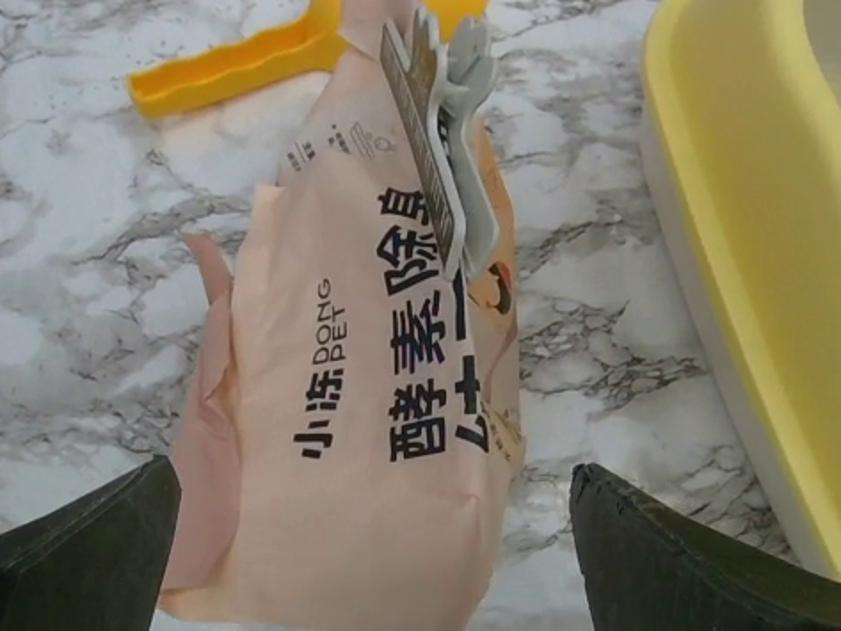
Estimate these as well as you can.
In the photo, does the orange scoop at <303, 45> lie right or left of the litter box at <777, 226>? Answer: left
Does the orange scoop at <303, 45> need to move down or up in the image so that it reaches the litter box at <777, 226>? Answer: down
